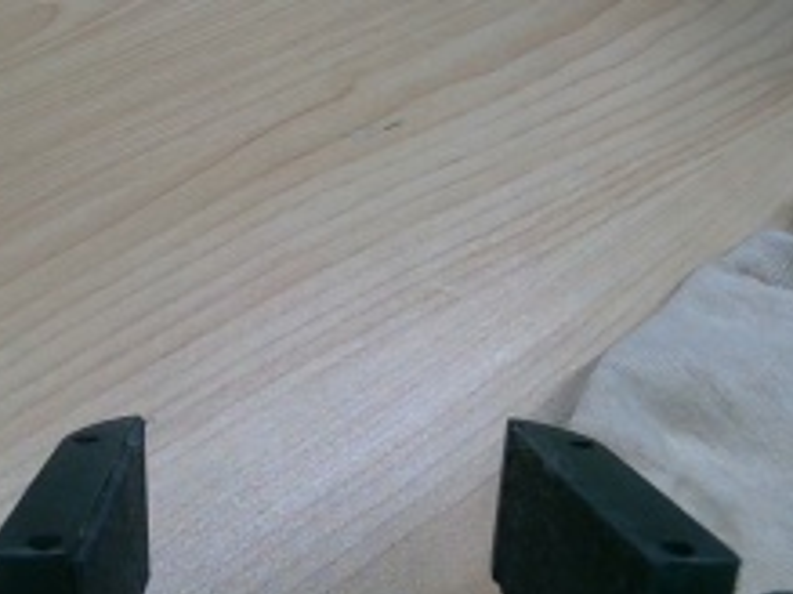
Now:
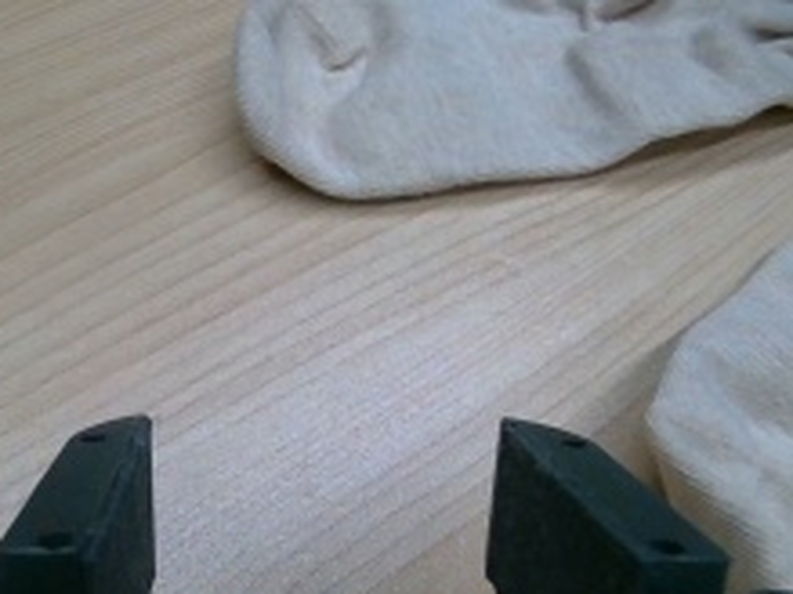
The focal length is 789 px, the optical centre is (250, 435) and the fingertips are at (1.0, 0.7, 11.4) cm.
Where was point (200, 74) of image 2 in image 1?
[160, 121]
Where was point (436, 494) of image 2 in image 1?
[380, 507]
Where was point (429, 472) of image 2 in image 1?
[374, 488]
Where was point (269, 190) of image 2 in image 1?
[224, 229]
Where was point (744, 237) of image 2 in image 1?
[666, 260]
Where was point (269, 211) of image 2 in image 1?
[225, 250]
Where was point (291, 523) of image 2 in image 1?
[245, 539]
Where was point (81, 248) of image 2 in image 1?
[49, 288]
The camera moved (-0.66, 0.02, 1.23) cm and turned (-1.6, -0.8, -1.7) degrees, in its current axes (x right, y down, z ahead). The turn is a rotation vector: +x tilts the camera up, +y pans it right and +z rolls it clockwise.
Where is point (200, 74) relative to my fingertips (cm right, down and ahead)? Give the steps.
Match in image 1: (160, 121)
Lens distortion: small
With the camera's turn undone = (160, 121) rotated by (1.6, 0.8, 1.7) degrees = (180, 93)
Disparity in x = 180 - 200 = -20 px
Pixels from centre = 180 - 250 = -70 px
Depth = (focal length * move right - pixels from centre * move ahead) / disparity = (789 * (-0.66) - (-70) * 1.23) / (-20) = (-520.74 - (-86.1)) / (-20) = -434.64 / (-20) = 21.7 cm
Right of the camera = (x - centre x) * depth / focal length = (200 - 250) * 21.7 / 789 = -1.4 cm
Down from the camera = (y - centre y) * depth / focal length = (74 - 435) * 21.7 / 789 = -9.9 cm
Offset = (right, down, depth) - fingertips = (-1.4, -9.9, 21.7) - (1.0, 0.7, 11.4) = (-2.4, -10.6, 10.3) cm
Between the fingers? no
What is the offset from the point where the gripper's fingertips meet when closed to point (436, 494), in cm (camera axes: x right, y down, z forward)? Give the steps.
Match in image 1: (380, 507)
Lens distortion: small
With the camera's turn undone = (380, 507) rotated by (1.6, 0.8, 1.7) degrees = (389, 489)
Disparity in x = 389 - 436 = -47 px
Pixels from centre = 389 - 250 = 139 px
Depth = (focal length * move right - pixels from centre * move ahead) / disparity = (789 * (-0.66) - 139 * 1.23) / (-47) = (-520.74 - 170.97) / (-47) = -691.71 / (-47) = 14.7 cm
Right of the camera = (x - centre x) * depth / focal length = (436 - 250) * 14.7 / 789 = 3.5 cm
Down from the camera = (y - centre y) * depth / focal length = (494 - 435) * 14.7 / 789 = 1.1 cm
Offset = (right, down, depth) - fingertips = (3.5, 1.1, 14.7) - (1.0, 0.7, 11.4) = (2.5, 0.4, 3.3) cm
Between the fingers? no
